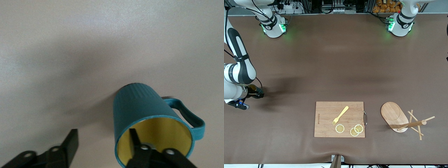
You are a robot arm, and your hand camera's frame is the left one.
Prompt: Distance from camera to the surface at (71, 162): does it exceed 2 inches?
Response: yes

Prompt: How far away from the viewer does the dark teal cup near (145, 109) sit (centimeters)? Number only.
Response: 14.3

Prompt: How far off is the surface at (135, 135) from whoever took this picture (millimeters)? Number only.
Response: 138

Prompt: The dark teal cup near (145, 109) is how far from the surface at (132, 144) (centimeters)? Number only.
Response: 3.9

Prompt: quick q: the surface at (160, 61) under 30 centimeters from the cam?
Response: yes

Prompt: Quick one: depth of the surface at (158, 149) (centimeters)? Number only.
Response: 17.8

